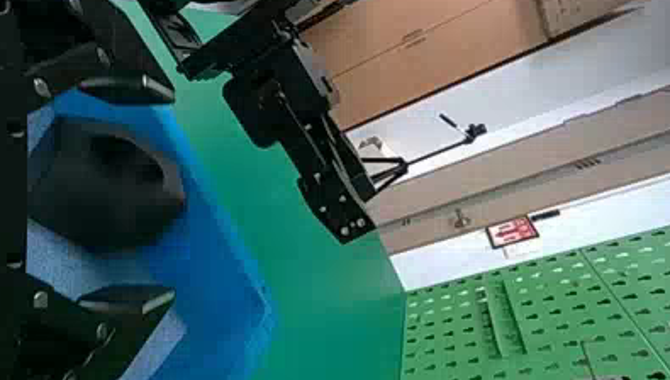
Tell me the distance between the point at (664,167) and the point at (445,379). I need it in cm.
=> approx. 124.9 cm
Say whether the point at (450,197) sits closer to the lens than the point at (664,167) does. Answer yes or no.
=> no
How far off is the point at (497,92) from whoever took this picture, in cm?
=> approx. 263.6 cm
